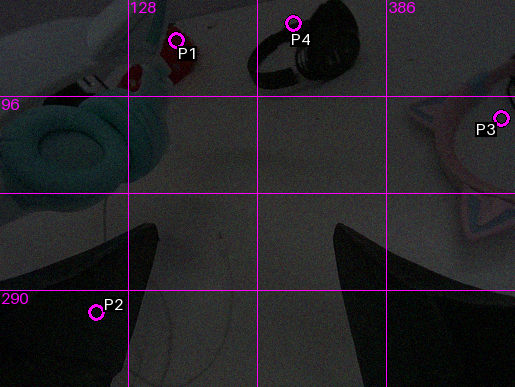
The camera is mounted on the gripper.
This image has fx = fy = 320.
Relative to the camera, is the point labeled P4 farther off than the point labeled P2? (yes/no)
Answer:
Yes.
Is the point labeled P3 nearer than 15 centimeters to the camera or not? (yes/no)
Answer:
No.
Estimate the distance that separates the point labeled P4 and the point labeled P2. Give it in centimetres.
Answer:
59.6
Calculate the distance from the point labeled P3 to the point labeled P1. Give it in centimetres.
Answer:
51.4
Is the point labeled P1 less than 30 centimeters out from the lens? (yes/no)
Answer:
No.
